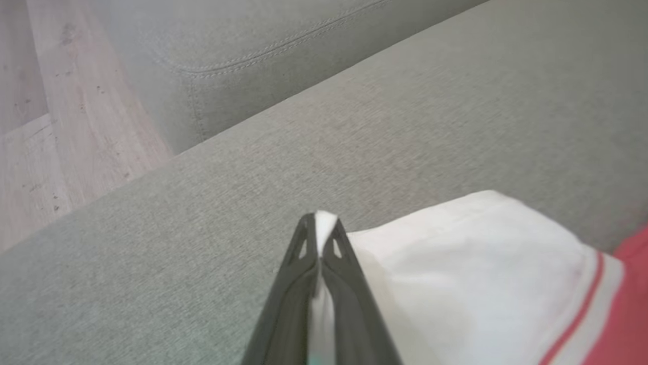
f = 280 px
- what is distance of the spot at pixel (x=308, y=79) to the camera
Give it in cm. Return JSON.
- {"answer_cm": 34.2}
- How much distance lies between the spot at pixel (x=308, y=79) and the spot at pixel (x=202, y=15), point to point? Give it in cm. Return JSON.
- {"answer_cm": 13.5}
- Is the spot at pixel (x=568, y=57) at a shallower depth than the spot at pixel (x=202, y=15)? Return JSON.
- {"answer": true}
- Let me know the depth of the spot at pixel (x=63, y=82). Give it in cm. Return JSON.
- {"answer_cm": 79.1}
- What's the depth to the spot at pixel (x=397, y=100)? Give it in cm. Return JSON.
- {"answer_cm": 20.4}
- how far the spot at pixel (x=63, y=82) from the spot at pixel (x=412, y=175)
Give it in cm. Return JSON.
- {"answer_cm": 107.3}
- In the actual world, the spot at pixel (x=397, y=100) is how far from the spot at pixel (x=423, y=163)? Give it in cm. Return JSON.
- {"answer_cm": 6.1}
